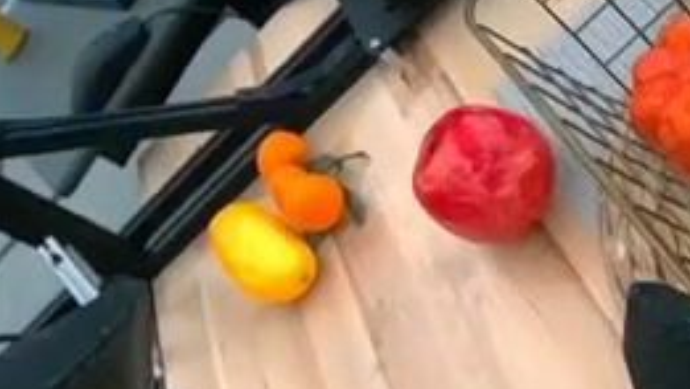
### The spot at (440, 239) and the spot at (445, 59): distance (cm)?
15.5 centimetres

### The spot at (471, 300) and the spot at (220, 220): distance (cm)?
22.3 centimetres

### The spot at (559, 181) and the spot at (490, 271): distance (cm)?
6.8 centimetres

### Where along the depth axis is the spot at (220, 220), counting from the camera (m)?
0.658 metres

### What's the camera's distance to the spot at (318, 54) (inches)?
28.9 inches

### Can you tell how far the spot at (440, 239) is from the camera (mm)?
566 millimetres

